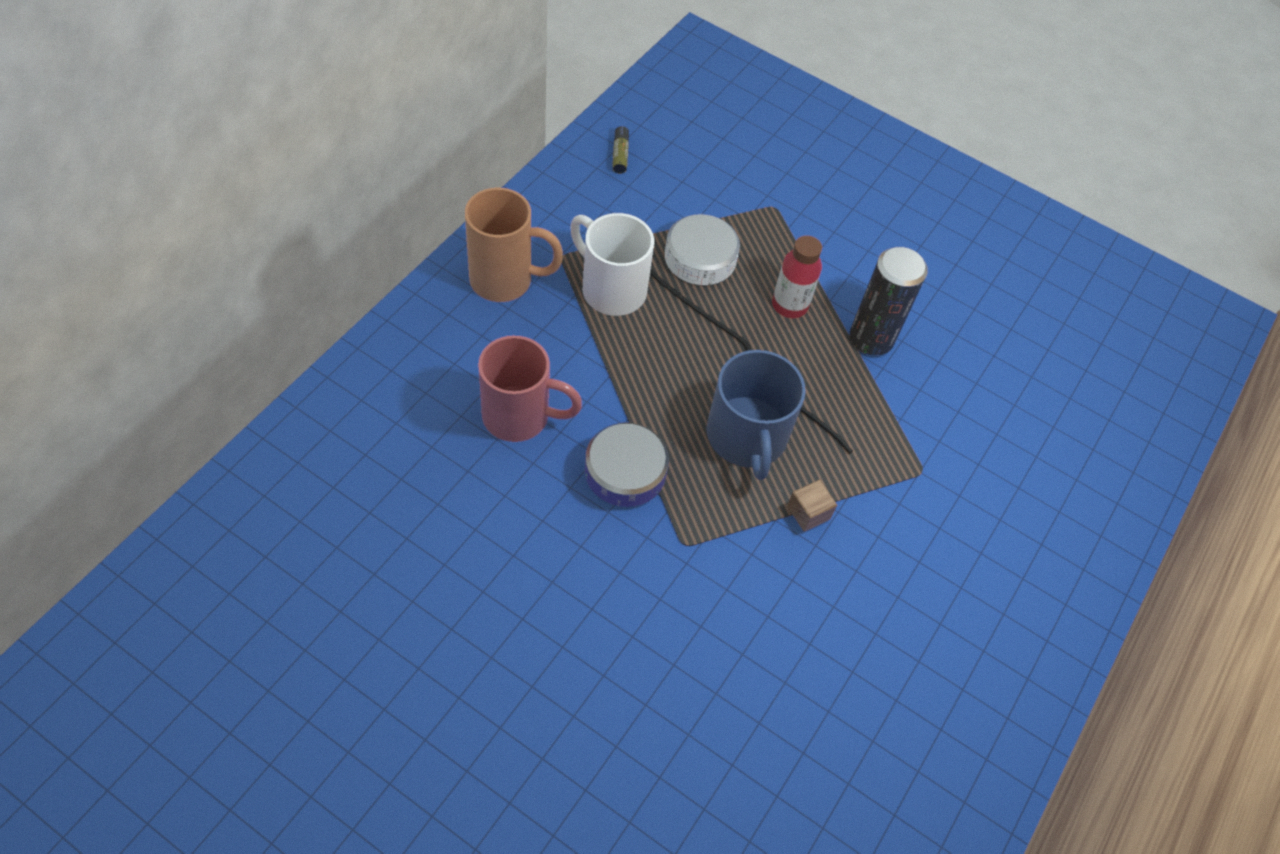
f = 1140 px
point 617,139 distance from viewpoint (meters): 1.42
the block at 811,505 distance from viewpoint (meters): 1.15
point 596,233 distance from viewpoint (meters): 1.26
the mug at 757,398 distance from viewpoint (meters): 1.24
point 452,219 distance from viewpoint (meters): 1.86
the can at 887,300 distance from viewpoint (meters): 1.21
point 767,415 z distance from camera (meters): 1.23
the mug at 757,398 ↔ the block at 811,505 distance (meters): 0.15
